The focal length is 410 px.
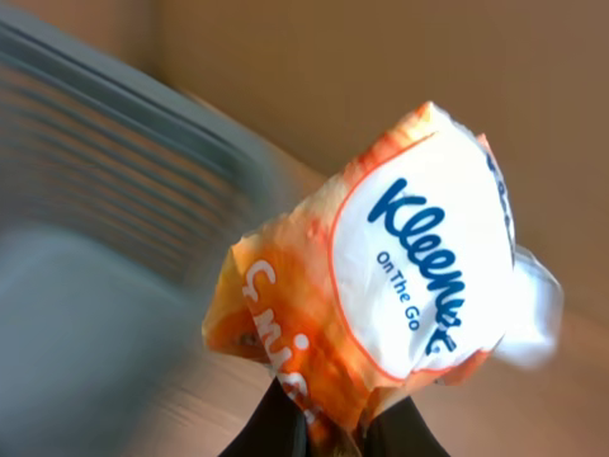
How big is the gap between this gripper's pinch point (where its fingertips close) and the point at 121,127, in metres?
0.363

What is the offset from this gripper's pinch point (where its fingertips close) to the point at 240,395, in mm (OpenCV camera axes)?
(-80, 155, 380)

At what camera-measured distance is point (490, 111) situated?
1.597ft

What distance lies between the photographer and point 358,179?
0.232ft

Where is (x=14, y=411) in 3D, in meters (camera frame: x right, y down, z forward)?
(-0.260, 0.166, 0.398)

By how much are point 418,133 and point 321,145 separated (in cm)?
60.2

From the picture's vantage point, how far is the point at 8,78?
1.262 feet

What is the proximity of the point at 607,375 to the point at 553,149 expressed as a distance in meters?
0.386

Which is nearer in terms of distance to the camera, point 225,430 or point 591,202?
point 225,430

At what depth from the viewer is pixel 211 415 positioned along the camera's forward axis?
457mm

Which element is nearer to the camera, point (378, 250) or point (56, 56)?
point (378, 250)

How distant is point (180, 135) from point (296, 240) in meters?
0.329

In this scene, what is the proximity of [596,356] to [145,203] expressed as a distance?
2.263 ft

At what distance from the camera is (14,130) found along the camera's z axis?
0.408 meters

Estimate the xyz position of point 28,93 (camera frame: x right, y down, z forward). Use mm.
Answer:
(-245, -121, 392)

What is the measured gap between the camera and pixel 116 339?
44.7 cm

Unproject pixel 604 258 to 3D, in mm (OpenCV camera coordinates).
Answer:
(434, 43, 552)

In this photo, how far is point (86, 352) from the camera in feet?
1.430

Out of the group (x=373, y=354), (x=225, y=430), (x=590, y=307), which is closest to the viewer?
(x=373, y=354)

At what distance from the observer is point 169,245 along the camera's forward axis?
45.6 cm

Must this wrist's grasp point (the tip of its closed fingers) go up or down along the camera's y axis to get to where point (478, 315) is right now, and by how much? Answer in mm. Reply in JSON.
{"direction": "up", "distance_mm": 19}

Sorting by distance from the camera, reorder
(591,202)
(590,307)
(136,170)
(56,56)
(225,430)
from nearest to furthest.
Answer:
(56,56), (136,170), (225,430), (591,202), (590,307)

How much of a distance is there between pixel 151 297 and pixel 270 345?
442 mm

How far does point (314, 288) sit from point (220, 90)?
2.206 feet

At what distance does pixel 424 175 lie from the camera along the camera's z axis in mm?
68

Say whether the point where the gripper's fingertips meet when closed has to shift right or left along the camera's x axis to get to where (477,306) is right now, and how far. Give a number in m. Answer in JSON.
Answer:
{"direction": "right", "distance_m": 0.020}
